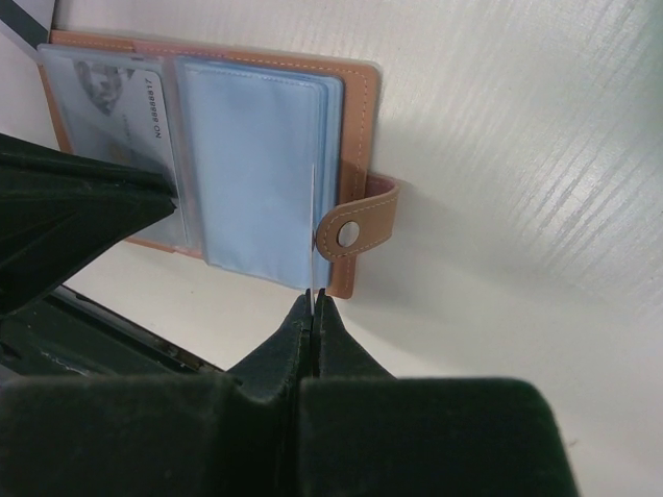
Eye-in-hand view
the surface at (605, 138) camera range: 5.2 inches
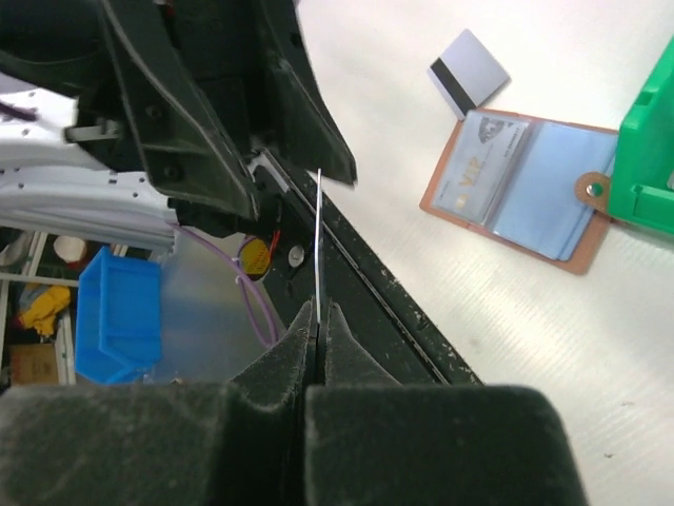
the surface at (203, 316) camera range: 27.3 inches
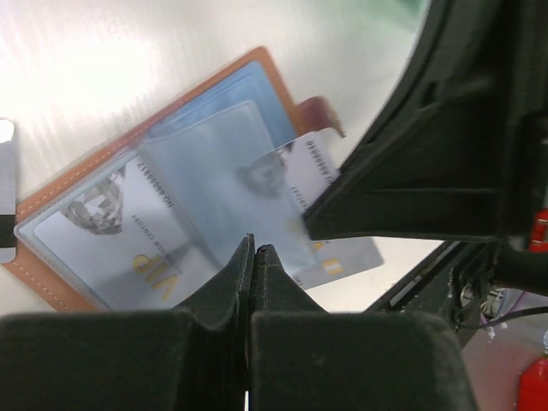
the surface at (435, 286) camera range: 13.8 inches
